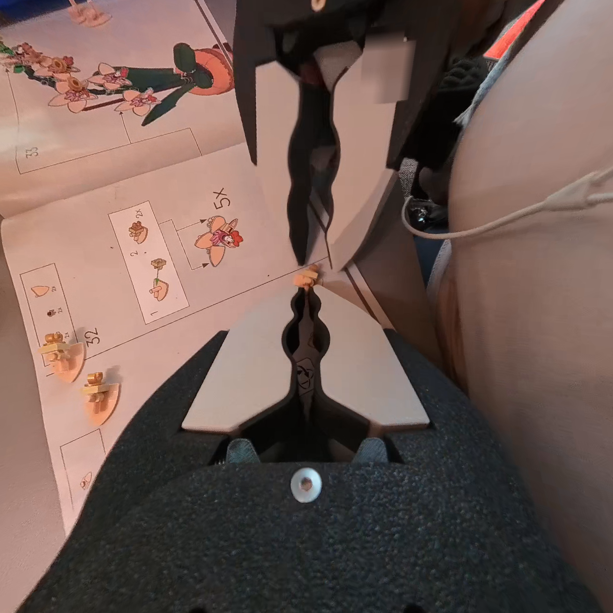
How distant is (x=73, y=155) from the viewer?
0.163 metres

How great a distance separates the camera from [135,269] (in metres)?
0.147

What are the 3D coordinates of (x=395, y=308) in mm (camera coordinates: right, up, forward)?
(51, -1, 148)

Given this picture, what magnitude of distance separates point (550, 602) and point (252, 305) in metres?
0.133

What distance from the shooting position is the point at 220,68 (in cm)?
19.4

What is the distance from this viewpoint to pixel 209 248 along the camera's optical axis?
0.153 metres

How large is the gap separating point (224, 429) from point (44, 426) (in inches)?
4.89

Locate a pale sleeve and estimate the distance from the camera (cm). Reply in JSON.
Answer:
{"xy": [530, 298], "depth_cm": 8.0}

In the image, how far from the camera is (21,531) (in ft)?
0.366

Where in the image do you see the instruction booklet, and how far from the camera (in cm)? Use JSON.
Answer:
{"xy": [139, 232], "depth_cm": 15.4}

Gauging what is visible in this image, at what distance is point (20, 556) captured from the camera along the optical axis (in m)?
0.109

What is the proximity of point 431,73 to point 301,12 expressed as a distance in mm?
56

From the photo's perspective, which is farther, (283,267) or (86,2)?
(86,2)

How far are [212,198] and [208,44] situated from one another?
143mm

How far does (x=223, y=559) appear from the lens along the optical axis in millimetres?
41

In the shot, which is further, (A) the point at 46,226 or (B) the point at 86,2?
(B) the point at 86,2

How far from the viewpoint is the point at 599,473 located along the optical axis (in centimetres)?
6.2

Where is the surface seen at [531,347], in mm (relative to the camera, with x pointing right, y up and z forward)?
(69, -13, 79)

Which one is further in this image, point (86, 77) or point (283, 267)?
point (86, 77)
